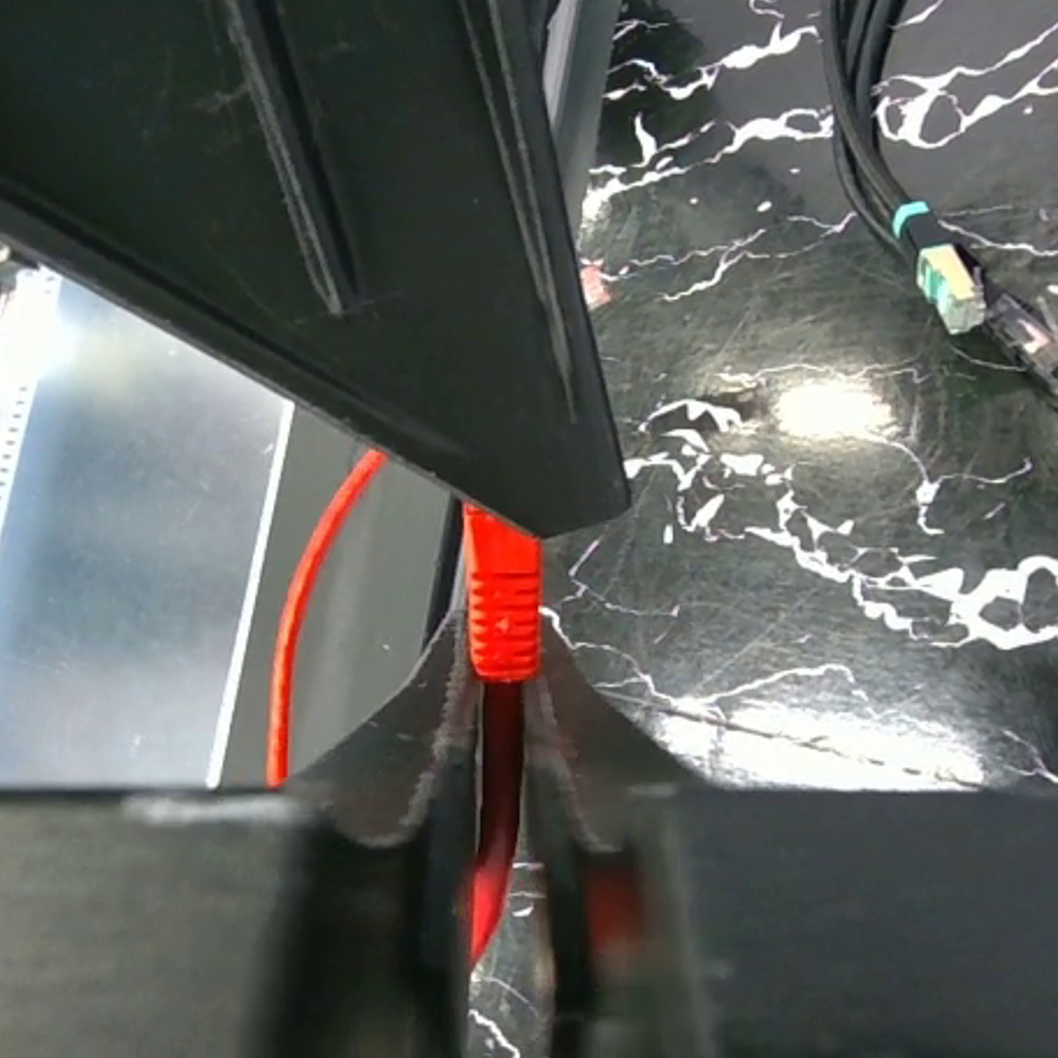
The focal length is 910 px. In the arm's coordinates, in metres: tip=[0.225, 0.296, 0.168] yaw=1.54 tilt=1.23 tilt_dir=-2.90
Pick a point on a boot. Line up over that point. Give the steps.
Boot: at (502, 613)
Where the gripper would land: (830, 695)
Offset right in the image ≈ 0.024 m (as if seen from straight overhead; perspective puts the point's pixel left of the landing spot)
Offset up in the image ≈ -0.003 m
Image right, in the arm's axes = (cos(yaw), sin(yaw)) = (cos(1.54), sin(1.54)) = (0.031, 1.000)
Image up, in the arm's axes = (-sin(yaw), cos(yaw)) = (-1.000, 0.031)
Move = offset right · image right + offset up · image up = 0.024 · (0.031, 1.000) + (-0.003) · (-1.000, 0.031) = (0.004, 0.024) m
Goal = tip + move = (0.225, 0.296) + (0.004, 0.024) = (0.229, 0.320) m
Length of the move = √(0.004² + 0.024²) = 0.024 m
Lined up before the move (within 0.02 m)? 0.024 ≥ 0.02, so no
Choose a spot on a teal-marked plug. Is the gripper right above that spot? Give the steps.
Teal-marked plug: at (947, 288)
Where the gripper would land: (830, 695)
Offset right in the image ≈ 0.055 m
Offset up in the image ≈ 0.100 m
Image right, in the arm's axes = (cos(yaw), sin(yaw)) = (cos(1.54), sin(1.54)) = (0.031, 1.000)
Image up, in the arm's axes = (-sin(yaw), cos(yaw)) = (-1.000, 0.031)
Move = offset right · image right + offset up · image up = 0.055 · (0.031, 1.000) + 0.100 · (-1.000, 0.031) = (-0.098, 0.058) m
Goal = tip + move = (0.225, 0.296) + (-0.098, 0.058) = (0.127, 0.354) m
Length of the move = √((-0.098)² + 0.058²) = 0.114 m
Lined up (within 0.02 m)? 0.114 ≥ 0.02, so no
